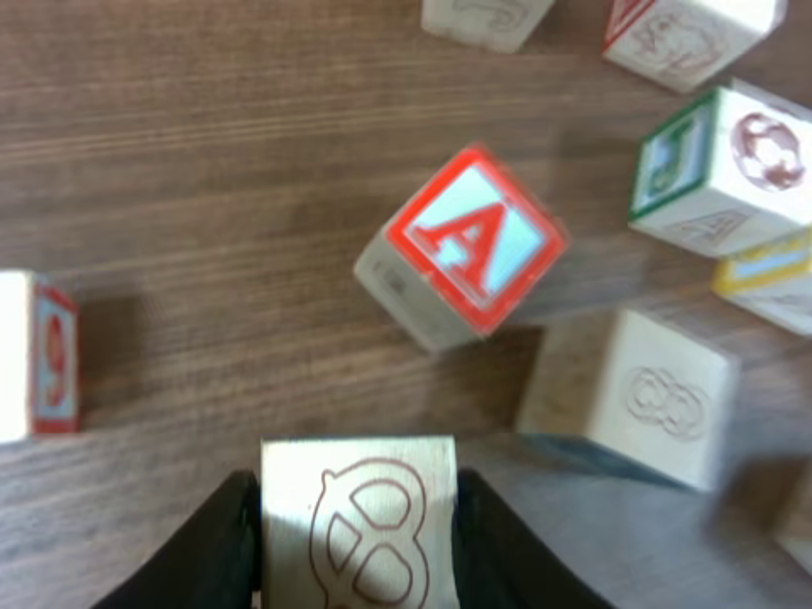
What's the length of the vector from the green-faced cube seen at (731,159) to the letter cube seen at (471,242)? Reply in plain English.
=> I get 74mm.
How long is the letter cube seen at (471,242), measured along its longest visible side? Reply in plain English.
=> 41mm, roughly.
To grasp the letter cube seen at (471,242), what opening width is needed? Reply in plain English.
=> 29mm, roughly.
